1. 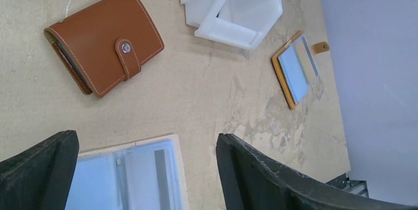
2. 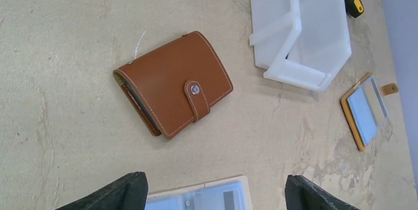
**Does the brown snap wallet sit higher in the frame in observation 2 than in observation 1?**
No

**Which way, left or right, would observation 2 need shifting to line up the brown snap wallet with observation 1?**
Left

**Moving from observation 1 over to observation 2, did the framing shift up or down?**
Up

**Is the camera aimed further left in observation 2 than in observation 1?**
Yes

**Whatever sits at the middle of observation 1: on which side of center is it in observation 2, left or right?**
Right

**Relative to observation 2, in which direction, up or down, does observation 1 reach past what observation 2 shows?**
Down

